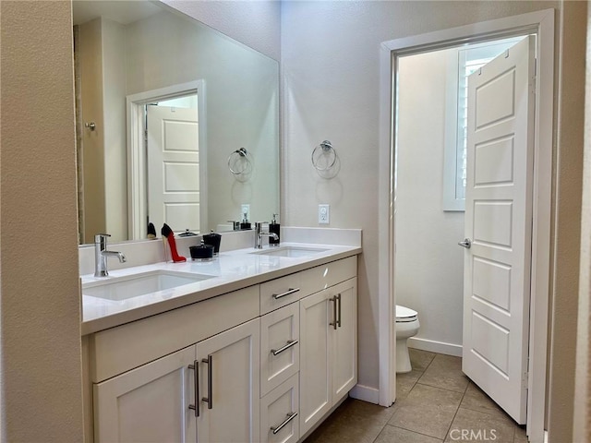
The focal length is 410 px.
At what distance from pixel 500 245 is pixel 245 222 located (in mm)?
1453

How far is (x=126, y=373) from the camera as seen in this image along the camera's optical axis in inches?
41.6

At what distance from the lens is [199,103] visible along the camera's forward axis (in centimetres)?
215

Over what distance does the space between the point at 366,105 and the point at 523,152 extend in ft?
2.80

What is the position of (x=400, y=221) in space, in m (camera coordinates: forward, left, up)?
(3.28, -0.83, 0.00)

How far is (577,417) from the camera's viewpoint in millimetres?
361

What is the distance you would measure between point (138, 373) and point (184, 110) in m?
1.38

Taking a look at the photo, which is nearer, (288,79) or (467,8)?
(467,8)

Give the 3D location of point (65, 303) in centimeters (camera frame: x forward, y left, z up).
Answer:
(78, 43, -15)

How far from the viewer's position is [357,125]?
2396mm

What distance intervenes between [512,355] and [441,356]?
0.98 metres

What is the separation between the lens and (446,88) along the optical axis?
304 centimetres

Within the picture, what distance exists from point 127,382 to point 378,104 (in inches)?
74.1

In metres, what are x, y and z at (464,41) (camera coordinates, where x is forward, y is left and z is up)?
(2.12, -0.86, 0.92)

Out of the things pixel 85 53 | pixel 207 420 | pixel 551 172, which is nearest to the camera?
pixel 207 420

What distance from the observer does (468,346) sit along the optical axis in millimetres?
2666

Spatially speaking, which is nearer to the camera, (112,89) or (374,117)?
(112,89)

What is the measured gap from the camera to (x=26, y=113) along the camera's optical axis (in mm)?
719

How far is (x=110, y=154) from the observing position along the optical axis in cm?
171

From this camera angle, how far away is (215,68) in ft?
7.34

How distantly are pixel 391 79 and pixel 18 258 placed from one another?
2043 millimetres

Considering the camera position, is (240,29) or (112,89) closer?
(112,89)

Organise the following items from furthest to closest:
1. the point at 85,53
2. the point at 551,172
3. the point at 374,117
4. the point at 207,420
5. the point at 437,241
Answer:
the point at 437,241
the point at 374,117
the point at 551,172
the point at 85,53
the point at 207,420
